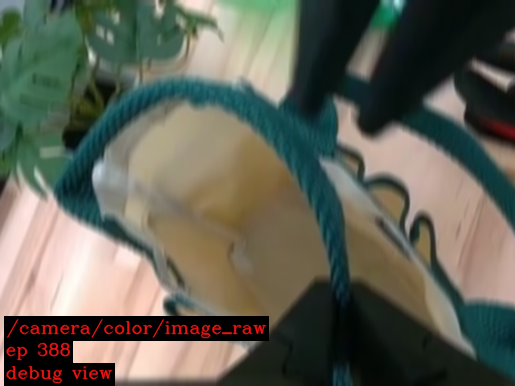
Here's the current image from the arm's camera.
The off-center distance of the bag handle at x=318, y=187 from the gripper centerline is 0.6 centimeters to the left.
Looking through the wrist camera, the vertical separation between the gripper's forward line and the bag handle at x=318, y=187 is 3.2 centimeters up.
